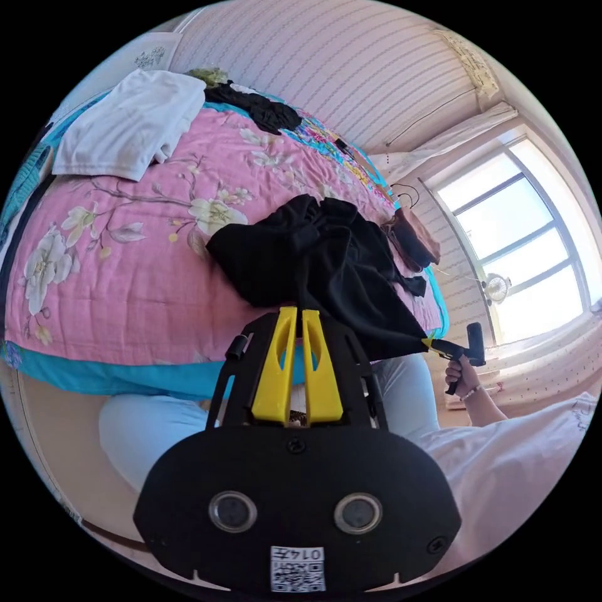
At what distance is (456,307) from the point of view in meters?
1.323

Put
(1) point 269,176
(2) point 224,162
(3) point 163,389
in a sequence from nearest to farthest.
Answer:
(3) point 163,389 → (2) point 224,162 → (1) point 269,176

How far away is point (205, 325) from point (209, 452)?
0.197m

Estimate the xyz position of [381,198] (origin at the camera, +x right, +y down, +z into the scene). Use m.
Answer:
(0.537, -0.747, 1.009)

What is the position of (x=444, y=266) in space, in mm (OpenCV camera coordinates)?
(1437, -420, 1434)

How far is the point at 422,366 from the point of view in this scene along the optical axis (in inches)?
18.58

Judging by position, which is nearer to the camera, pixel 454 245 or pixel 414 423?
pixel 414 423

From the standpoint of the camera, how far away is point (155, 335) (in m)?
0.170

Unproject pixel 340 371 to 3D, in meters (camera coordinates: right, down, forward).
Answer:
(0.017, 0.029, 0.077)

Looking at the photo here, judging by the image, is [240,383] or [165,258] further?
[165,258]

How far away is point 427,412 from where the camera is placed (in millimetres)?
353

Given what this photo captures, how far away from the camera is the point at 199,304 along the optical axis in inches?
8.26

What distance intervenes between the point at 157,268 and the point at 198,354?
12.8 cm

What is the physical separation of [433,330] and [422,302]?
16.7 cm

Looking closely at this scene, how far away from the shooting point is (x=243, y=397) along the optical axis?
6.4 cm

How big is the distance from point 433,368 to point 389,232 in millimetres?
1458

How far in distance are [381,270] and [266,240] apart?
35.1 centimetres

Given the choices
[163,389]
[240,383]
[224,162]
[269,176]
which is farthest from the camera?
[269,176]

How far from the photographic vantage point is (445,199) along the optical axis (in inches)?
56.95

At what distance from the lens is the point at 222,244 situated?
220 mm

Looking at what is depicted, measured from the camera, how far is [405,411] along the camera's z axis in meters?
0.379

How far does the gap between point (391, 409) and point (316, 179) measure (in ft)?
2.501

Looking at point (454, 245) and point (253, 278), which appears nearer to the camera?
point (253, 278)
